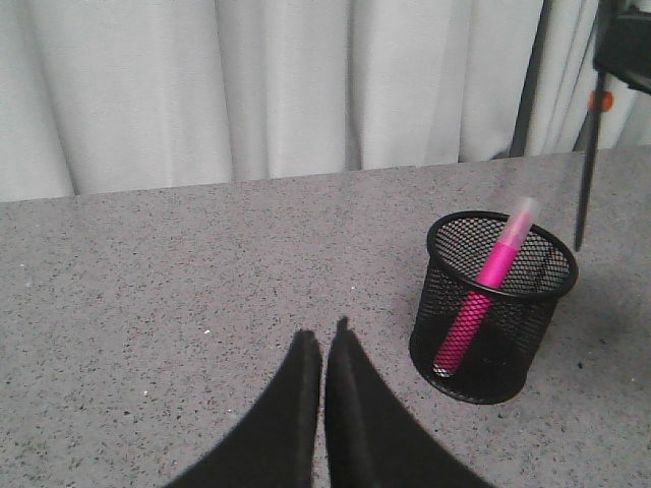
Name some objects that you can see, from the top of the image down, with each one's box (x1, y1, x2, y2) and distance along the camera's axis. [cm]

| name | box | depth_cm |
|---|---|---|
| pink marker | [433, 197, 540, 377] | 31.7 |
| black mesh pen holder | [410, 211, 578, 404] | 30.5 |

